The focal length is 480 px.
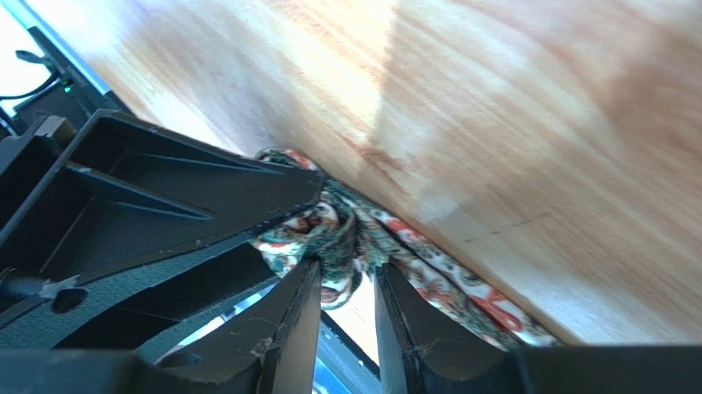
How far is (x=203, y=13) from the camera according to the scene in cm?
15.5

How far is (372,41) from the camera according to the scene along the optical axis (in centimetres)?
9.9

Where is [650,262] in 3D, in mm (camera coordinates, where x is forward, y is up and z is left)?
(80, -11, -50)

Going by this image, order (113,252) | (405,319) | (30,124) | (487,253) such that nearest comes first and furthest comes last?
(405,319) < (487,253) < (113,252) < (30,124)

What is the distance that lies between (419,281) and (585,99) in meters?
0.08

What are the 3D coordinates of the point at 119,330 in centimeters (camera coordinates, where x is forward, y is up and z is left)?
(16.3, -4.7, 8.1)

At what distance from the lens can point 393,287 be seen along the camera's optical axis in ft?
0.37

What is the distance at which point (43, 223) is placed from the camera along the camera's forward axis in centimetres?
13.8

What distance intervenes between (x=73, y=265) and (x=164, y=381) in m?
0.12

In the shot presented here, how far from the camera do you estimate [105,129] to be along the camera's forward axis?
0.16 meters

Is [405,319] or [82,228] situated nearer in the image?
[405,319]

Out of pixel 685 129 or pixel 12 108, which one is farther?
pixel 12 108

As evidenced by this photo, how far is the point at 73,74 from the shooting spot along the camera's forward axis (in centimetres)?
46.0

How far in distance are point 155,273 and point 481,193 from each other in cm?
9.5

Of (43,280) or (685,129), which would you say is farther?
(43,280)

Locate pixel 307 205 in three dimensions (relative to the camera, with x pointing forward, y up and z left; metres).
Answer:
(0.148, -0.003, 0.014)

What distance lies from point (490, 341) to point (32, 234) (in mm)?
134

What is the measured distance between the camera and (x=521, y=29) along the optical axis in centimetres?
7.0

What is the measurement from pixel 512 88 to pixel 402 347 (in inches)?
1.86

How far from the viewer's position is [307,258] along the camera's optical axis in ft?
0.49

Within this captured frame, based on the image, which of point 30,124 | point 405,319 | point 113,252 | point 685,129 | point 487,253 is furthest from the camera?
point 30,124

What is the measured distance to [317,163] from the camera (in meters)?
0.16

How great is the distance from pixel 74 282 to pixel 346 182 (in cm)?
8.3
